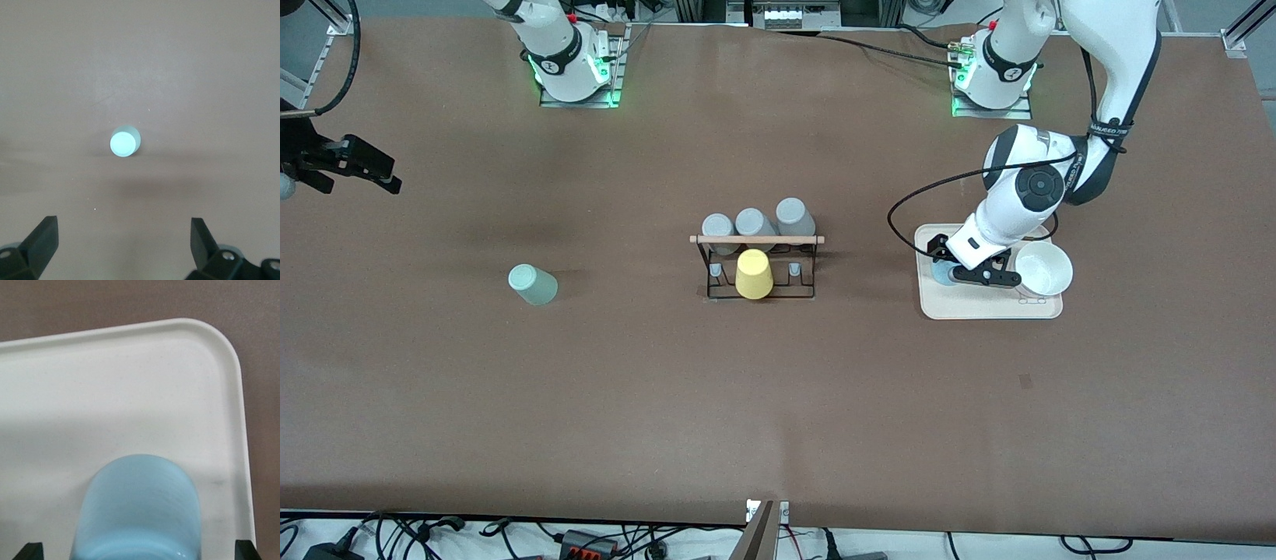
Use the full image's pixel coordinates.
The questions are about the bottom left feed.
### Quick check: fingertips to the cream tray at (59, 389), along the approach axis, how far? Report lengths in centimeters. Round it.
4 centimeters

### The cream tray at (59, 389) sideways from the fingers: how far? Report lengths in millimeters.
51 millimeters to the left

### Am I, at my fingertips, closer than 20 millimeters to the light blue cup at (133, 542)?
No

